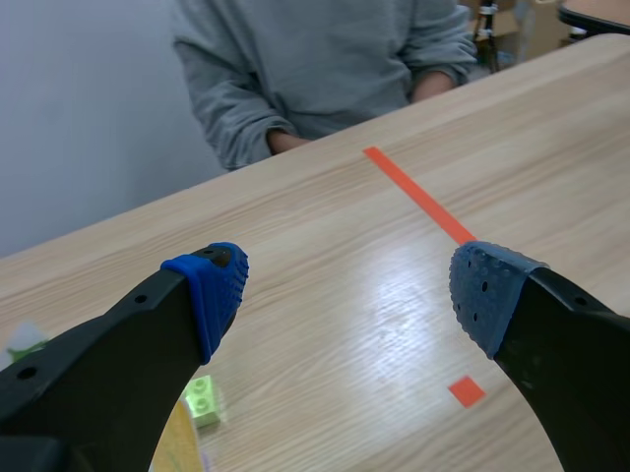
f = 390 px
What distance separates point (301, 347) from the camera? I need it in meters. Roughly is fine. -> Looks like 0.34 meters.
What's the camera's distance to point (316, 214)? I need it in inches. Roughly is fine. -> It's about 18 inches away.
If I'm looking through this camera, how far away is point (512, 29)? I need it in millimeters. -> Approximately 2011 millimeters.
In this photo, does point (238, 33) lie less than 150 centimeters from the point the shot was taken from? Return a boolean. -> True
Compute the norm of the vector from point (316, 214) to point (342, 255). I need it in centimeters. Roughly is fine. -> The distance is about 7 centimeters.
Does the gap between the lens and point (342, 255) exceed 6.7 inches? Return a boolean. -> True
